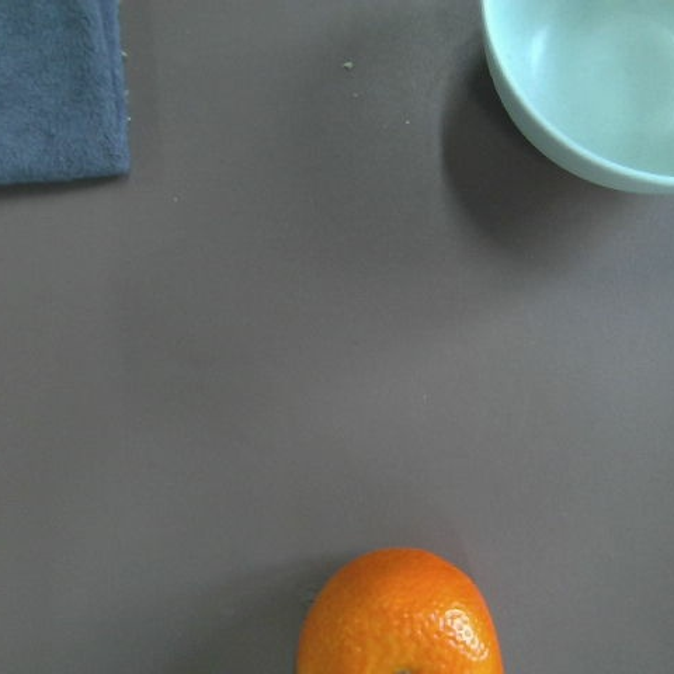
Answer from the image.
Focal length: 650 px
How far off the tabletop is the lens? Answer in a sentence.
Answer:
It's 0.265m up.
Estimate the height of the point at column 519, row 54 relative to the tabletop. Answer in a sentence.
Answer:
It's 0.023m up.
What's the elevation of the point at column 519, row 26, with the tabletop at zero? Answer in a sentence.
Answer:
Its height is 0.025m.
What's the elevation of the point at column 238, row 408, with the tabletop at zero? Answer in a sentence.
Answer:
Its height is 0.000m.
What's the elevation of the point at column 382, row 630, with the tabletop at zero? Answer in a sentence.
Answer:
Its height is 0.054m.
